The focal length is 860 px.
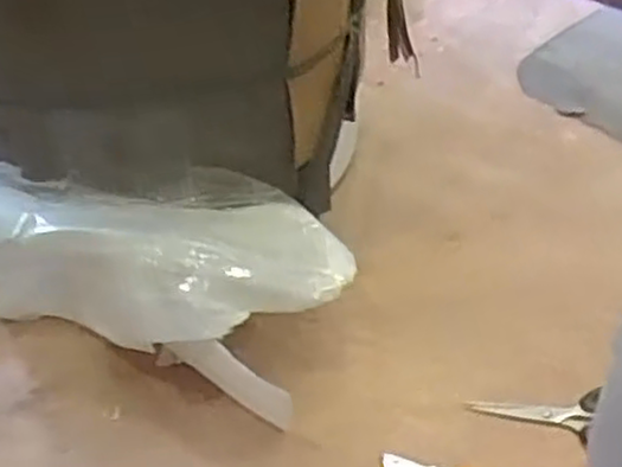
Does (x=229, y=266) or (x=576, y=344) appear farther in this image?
(x=576, y=344)

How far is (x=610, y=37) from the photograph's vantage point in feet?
3.13

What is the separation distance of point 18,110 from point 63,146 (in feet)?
0.14

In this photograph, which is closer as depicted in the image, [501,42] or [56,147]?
[56,147]

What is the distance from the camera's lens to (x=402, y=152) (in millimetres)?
834

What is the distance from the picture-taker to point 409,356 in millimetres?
684

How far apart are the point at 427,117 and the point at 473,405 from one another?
32.9 centimetres

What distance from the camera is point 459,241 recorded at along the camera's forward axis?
0.76 m

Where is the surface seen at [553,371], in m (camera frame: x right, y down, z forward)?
(0.190, 0.108, 0.675)

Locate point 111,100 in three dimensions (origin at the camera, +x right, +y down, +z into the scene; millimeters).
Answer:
(-147, -98, 629)

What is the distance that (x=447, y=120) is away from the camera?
2.845ft

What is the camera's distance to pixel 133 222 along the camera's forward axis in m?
0.63

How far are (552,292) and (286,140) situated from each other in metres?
0.27

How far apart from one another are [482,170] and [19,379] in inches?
18.17

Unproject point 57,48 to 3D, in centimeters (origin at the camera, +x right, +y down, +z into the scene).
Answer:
(-18.1, -13.2, 60.7)

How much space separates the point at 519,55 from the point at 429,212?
10.95 inches

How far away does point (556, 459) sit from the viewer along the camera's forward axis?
0.61 m

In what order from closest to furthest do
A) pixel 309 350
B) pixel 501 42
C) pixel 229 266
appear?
pixel 229 266 → pixel 309 350 → pixel 501 42

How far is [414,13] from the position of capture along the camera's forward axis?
98.9 centimetres

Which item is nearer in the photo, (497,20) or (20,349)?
(20,349)

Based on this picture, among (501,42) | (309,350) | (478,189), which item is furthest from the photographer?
(501,42)

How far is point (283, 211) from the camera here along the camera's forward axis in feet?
2.22

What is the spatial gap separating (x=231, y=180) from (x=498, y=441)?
28.3 cm
